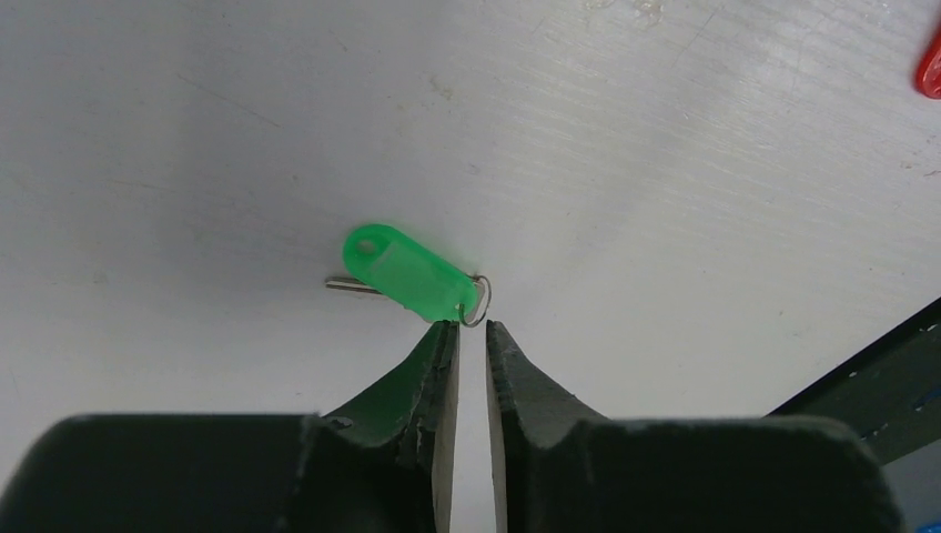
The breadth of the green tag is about 19 mm.
